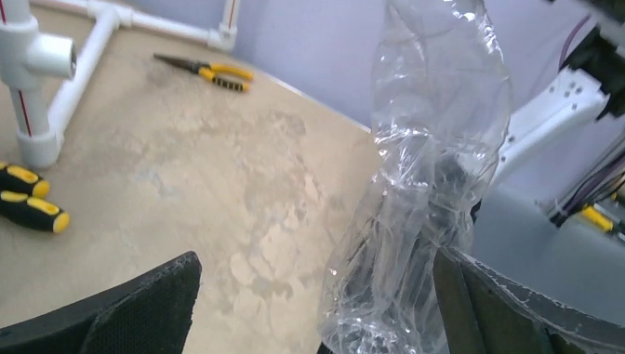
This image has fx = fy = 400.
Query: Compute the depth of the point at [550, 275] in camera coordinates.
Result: That's 60.7 cm.
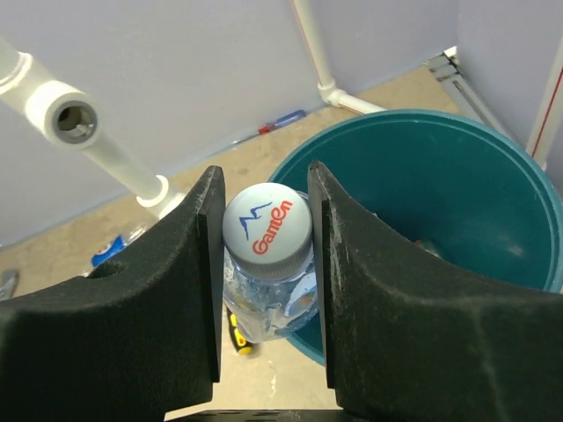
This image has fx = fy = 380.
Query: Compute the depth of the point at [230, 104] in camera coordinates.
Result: That's 62.4 cm.
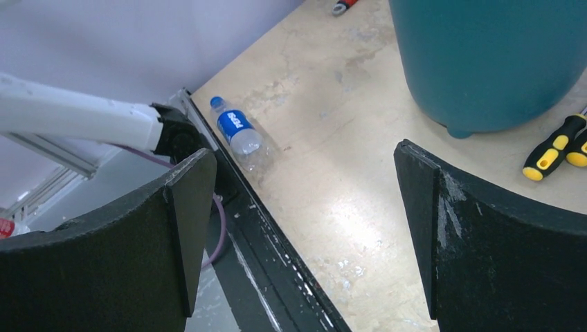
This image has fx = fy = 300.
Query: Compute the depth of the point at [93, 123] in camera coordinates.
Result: That's 37.4 cm.
